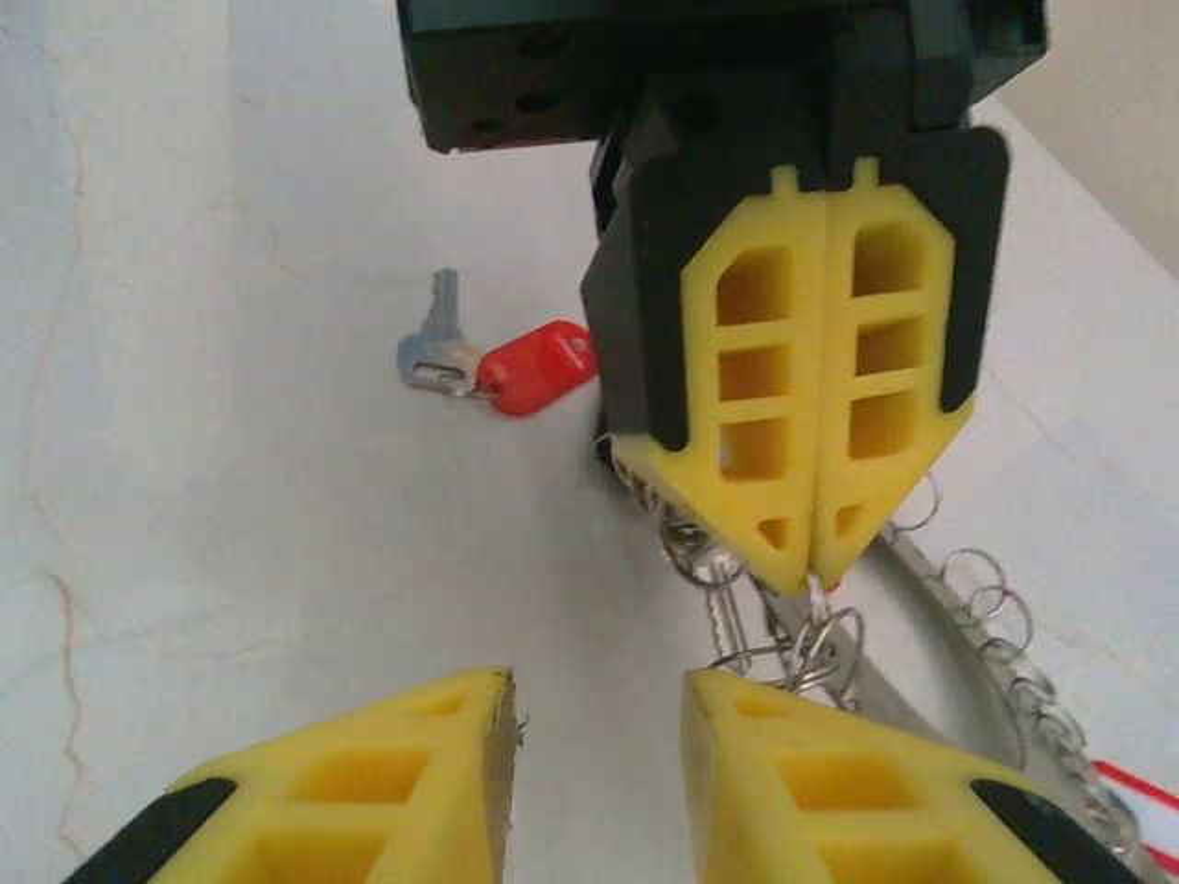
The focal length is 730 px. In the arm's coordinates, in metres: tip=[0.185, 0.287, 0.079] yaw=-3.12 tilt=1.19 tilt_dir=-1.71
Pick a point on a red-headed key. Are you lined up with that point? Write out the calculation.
Red-headed key: pixel (498, 365)
Where the gripper would land if lowered vertically: (463, 814)
Offset right in the picture ~ -0.006 m (measured parallel to the ground, though from here the point appears right of the landing spot)
Offset up in the picture ~ 0.118 m
Picture right, in the arm's axes = (cos(yaw), sin(yaw)) = (cos(-3.12), sin(-3.12)) = (-1.000, -0.022)
Picture up, in the arm's axes = (-sin(yaw), cos(yaw)) = (0.022, -1.000)
Move = offset right * picture right + offset up * picture up = -0.006 * (-1.000, -0.022) + 0.118 * (0.022, -1.000) = (0.009, -0.118) m
New position = tip + move = (0.185, 0.287) + (0.009, -0.118) = (0.194, 0.169) m
Length of the move = sqrt(0.009**2 + (-0.118)**2) = 0.118 m
Lined up (within 0.02 m)? 0.118 >= 0.02, so no
